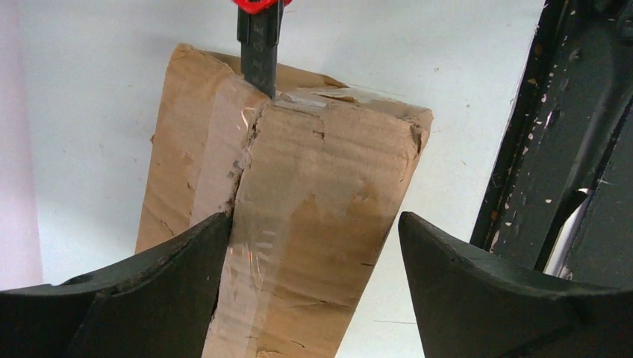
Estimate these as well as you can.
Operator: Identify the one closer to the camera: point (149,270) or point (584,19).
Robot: Point (149,270).
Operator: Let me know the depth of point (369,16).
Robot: 314mm.
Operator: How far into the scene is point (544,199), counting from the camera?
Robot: 290mm.
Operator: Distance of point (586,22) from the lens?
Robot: 253mm.
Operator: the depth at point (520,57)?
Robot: 277mm.
